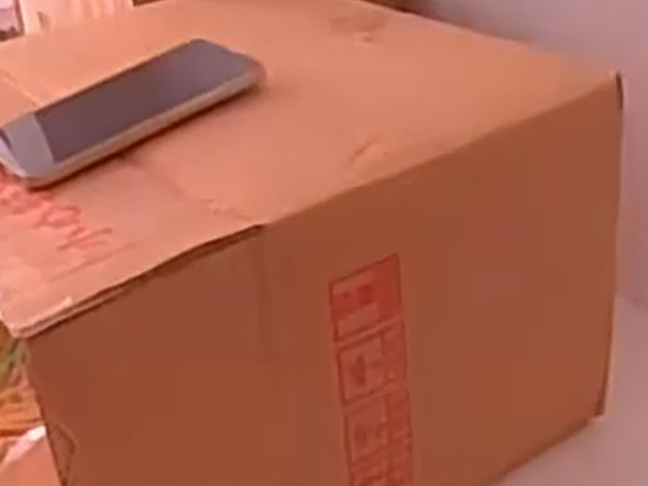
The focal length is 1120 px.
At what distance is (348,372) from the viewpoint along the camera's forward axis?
0.613 metres

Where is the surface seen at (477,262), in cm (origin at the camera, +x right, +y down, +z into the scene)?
(8.7, 1.1, 63.5)

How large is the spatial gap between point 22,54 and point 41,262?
1.050ft

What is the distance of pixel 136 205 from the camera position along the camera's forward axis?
580 mm

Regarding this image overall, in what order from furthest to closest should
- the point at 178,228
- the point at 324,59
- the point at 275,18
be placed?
the point at 275,18 > the point at 324,59 > the point at 178,228

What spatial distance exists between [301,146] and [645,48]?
412mm

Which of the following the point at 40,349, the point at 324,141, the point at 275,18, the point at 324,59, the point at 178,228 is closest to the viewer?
the point at 40,349

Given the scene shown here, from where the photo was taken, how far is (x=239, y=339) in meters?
0.559

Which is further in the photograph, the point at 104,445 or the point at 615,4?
the point at 615,4

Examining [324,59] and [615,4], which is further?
[615,4]

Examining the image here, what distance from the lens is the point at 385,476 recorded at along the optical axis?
66.0 centimetres

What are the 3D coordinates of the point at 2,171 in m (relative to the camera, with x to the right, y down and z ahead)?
(-0.179, -0.040, 0.629)

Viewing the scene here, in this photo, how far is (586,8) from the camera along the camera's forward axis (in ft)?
3.056

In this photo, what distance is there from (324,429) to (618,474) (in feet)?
1.044

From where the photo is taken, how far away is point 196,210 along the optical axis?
0.564m

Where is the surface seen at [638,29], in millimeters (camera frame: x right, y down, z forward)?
(248, -168, 901)

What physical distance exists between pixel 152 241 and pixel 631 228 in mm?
525

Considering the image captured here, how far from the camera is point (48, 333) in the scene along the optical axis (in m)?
0.492

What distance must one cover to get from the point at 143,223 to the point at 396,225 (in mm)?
132

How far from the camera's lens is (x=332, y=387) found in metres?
0.610

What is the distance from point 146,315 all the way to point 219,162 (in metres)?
0.118

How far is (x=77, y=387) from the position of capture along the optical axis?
509mm

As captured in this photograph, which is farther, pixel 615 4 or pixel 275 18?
pixel 615 4
